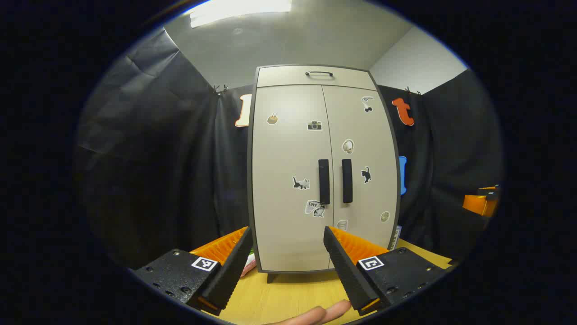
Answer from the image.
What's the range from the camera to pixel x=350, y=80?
45.2 centimetres.

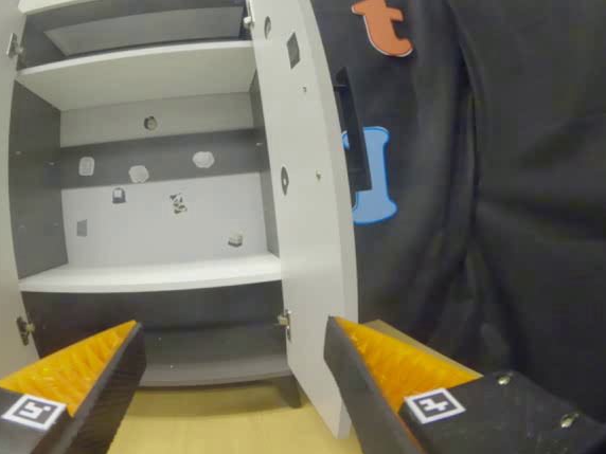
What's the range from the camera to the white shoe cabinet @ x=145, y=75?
54.5 centimetres.

